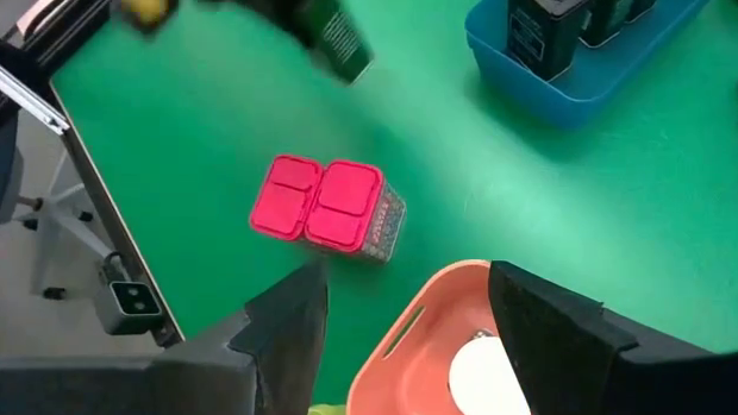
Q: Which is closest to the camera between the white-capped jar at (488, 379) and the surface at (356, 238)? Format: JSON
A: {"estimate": "white-capped jar at (488, 379)"}
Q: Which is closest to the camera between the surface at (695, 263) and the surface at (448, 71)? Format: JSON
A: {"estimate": "surface at (695, 263)"}
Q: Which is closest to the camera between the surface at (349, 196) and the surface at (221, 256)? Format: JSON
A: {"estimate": "surface at (349, 196)"}
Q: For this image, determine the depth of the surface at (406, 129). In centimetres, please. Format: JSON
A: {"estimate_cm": 37.7}
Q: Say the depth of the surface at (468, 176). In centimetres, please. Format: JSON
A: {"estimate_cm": 34.5}
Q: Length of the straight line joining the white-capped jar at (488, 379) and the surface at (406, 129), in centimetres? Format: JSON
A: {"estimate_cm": 24.7}
